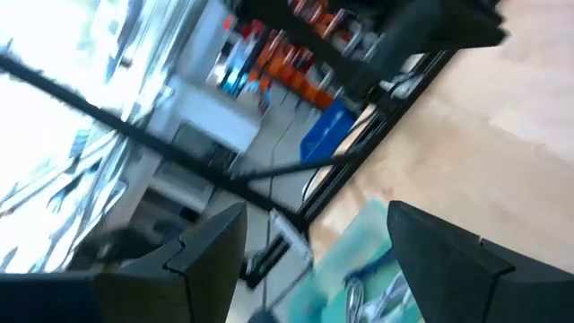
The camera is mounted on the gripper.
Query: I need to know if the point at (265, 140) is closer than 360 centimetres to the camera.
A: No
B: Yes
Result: A
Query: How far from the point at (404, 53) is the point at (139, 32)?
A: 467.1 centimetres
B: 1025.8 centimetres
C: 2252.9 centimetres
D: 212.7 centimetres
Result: A
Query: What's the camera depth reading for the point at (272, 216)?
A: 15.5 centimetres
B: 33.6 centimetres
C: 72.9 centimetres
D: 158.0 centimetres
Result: C
